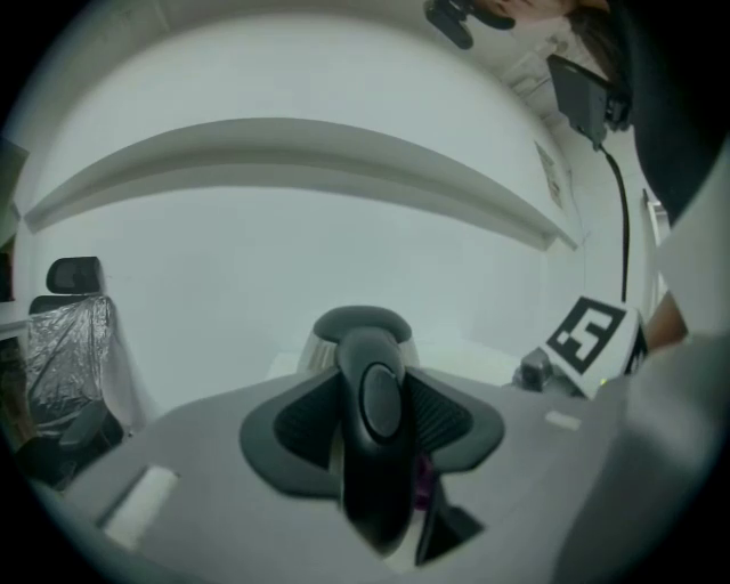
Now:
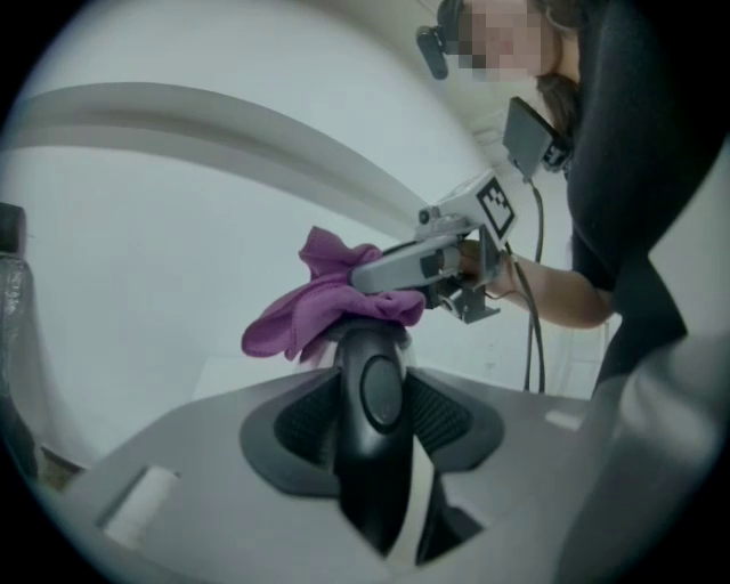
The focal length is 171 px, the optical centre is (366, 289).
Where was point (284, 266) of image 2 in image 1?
[344, 263]
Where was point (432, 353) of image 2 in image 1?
[505, 342]
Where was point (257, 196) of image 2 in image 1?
[308, 202]
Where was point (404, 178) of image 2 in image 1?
[452, 152]
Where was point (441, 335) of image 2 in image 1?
[515, 323]
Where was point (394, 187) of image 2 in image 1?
[443, 164]
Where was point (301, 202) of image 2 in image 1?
[351, 199]
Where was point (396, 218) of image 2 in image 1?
[451, 196]
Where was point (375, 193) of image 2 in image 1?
[425, 174]
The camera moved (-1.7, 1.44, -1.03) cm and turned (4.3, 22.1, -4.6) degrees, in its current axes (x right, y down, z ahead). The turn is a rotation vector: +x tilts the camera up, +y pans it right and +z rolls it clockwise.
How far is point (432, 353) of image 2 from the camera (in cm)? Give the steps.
Same point in image 1: (505, 342)
Lens distortion: too large to triangulate
Estimated depth ≈ 100.2 cm
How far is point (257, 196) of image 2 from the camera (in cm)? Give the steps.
Same point in image 1: (308, 202)
Lens distortion: too large to triangulate
Estimated depth ≈ 42.2 cm
